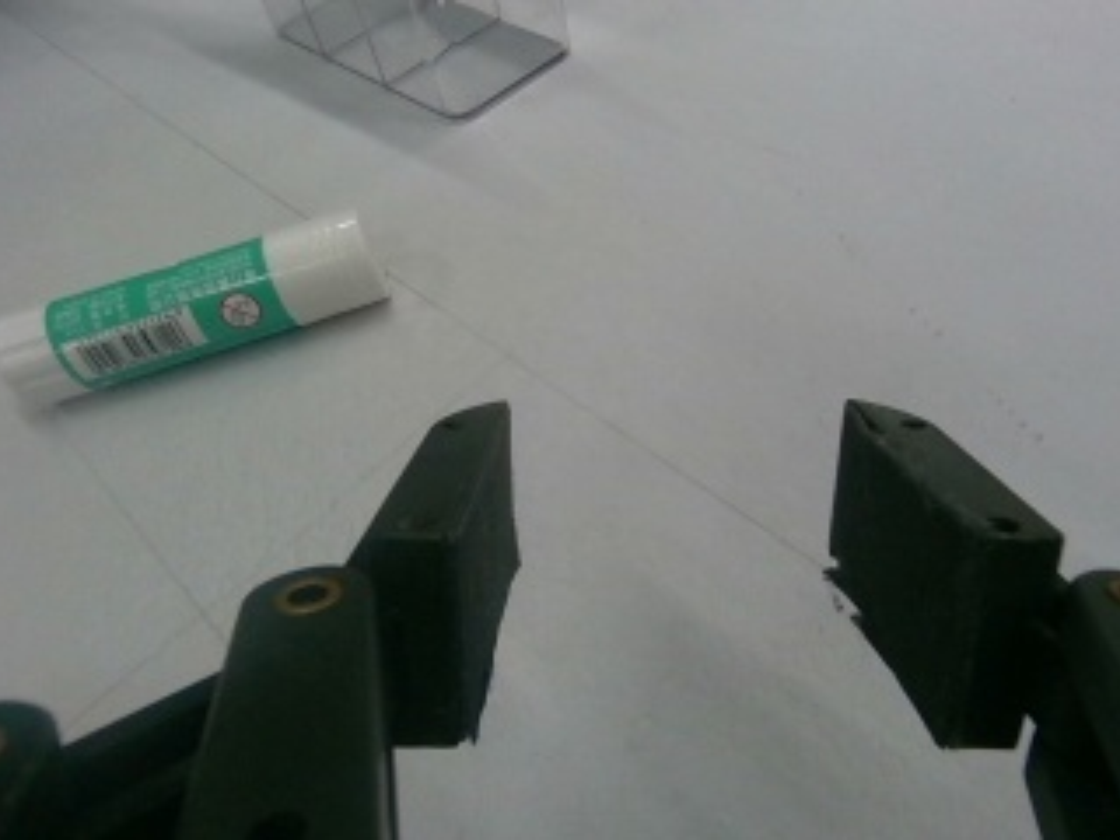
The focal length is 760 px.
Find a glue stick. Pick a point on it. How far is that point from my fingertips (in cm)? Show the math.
Where the fingertips would meet: pixel (667, 463), depth ≈ 11.2 cm
Glue stick: pixel (141, 323), depth ≈ 19.0 cm
Forward = object depth − fingertip depth = 19.0 − 11.2 = 7.8 cm
Right of the fingertips ≈ -12.6 cm
Down from the fingertips ≈ -3.0 cm
Straight-line distance = √(forward² + right² + down²) = √(7.8² + (-12.6)² + (-3.0)²) = 15.1 cm
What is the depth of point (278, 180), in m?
0.26
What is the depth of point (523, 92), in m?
0.27
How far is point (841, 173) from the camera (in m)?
0.23
